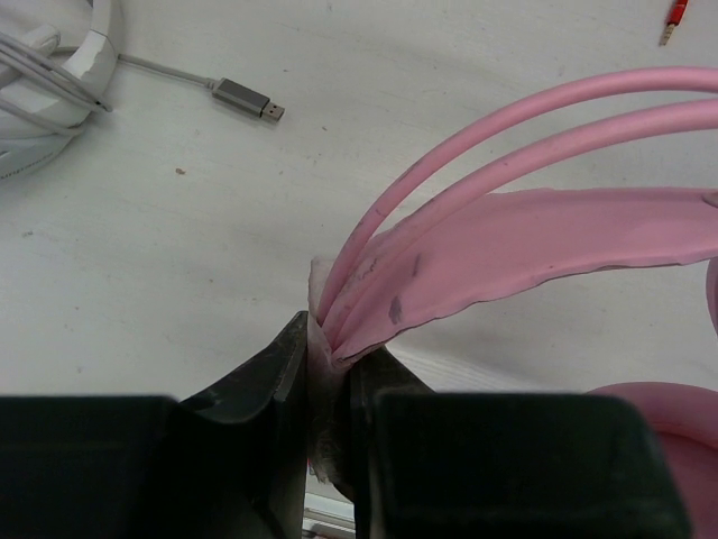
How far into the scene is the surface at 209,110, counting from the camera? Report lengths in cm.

30.7 centimeters from the camera.

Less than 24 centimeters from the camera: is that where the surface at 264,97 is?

Nope

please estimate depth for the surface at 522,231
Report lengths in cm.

It's about 9.0 centimeters away.

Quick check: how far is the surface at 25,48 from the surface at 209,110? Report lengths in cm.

Best guess: 10.6 centimeters.

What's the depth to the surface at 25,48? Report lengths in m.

The depth is 0.227 meters.

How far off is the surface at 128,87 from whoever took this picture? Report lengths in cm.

Its depth is about 30.3 centimeters.

